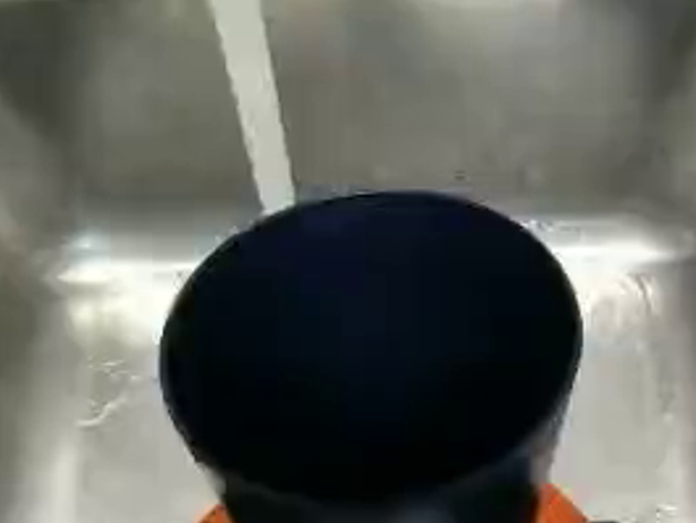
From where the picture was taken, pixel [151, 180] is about 44 cm away.
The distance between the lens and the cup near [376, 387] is 18 cm.
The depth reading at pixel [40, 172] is 43 cm.
